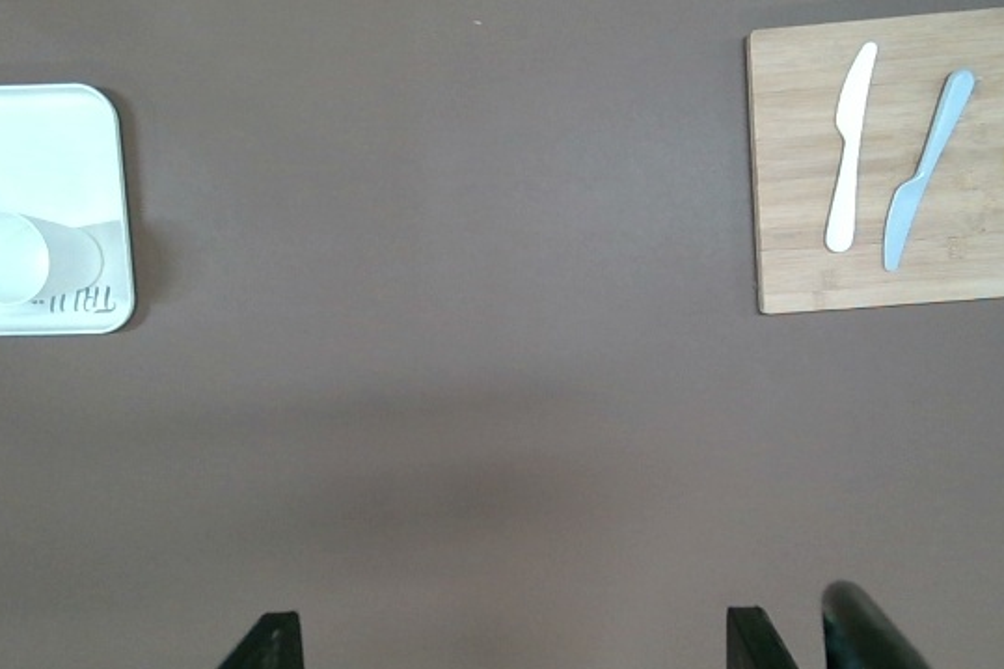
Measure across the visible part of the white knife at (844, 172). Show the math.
Actual size ≈ 17.0 cm
Opposite edges: (835, 250), (861, 47)
Size in pixels = sqrt((861 - 835)^2 + (250 - 47)^2) = 205 px
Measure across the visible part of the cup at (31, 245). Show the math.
Actual size ≈ 6.6 cm
Opposite edges: (31, 217), (31, 299)
Size in pixels = 299 - 217 = 82 px
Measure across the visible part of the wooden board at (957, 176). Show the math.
Actual size ≈ 23.9 cm
Opposite edges: (945, 14), (966, 298)
Size in pixels = sqrt((966 - 945)^2 + (298 - 14)^2) = 285 px
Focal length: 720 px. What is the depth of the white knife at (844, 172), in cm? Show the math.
Distance = focal length * actual size / size in pixels = 720 * 17.0 / 205 = 59.7 cm
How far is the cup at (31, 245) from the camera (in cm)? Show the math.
Distance = focal length * actual size / size in pixels = 720 * 6.6 / 82 = 58.0 cm
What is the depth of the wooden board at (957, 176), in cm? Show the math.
Distance = focal length * actual size / size in pixels = 720 * 23.9 / 285 = 60.4 cm
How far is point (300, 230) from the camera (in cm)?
64.5
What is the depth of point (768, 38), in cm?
60.2
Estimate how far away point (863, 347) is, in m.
0.641
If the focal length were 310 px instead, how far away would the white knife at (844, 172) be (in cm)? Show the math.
Distance = focal length * actual size / size in pixels = 310 * 17.0 / 205 = 25.7 cm
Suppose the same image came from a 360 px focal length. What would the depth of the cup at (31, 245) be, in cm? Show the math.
Distance = focal length * actual size / size in pixels = 360 * 6.6 / 82 = 29.0 cm
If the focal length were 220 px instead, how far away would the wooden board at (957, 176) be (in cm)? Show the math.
Distance = focal length * actual size / size in pixels = 220 * 23.9 / 285 = 18.4 cm
